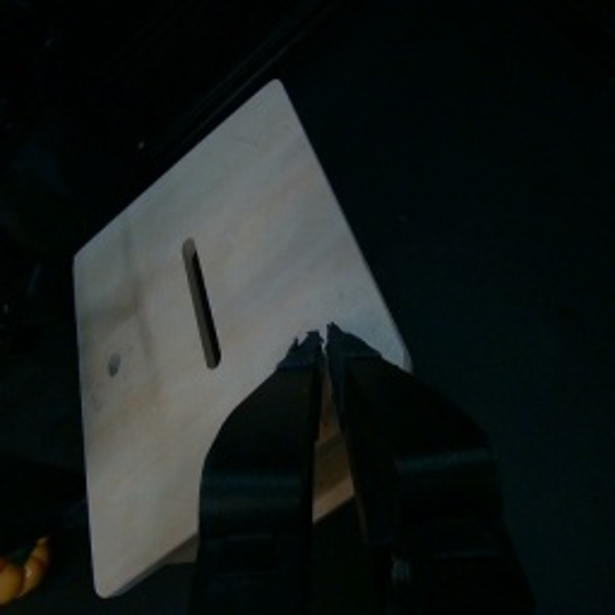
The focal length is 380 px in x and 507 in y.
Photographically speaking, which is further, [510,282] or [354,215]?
[354,215]

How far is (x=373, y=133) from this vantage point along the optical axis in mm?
318

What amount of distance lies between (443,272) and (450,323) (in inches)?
1.11

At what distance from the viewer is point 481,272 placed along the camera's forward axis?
0.24 metres

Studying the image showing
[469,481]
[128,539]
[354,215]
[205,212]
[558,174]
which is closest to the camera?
[469,481]

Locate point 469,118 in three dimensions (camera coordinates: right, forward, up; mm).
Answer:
(124, 286, 109)

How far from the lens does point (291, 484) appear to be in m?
0.07

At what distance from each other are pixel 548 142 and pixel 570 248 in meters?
0.07

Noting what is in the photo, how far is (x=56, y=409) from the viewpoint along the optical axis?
358 millimetres

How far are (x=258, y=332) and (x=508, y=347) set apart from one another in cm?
15.1

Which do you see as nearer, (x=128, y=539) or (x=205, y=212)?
(x=128, y=539)

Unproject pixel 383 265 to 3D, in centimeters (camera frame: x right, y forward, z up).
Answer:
(5.5, 27.2, 2.3)

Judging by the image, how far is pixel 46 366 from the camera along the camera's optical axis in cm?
38.6

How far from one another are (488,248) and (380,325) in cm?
14.1

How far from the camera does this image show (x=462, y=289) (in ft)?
0.80

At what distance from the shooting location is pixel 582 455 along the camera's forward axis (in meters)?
0.19

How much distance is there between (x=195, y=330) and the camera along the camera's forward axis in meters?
0.18

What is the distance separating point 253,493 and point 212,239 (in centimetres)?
13.9

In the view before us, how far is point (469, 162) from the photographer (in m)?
0.27

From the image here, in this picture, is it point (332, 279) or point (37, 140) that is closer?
point (332, 279)

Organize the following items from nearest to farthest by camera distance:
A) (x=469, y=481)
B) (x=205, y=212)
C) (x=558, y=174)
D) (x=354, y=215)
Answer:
(x=469, y=481) < (x=205, y=212) < (x=558, y=174) < (x=354, y=215)

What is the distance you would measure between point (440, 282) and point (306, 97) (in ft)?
0.68

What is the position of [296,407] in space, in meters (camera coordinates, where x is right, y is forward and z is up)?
(-0.003, 0.093, -0.018)
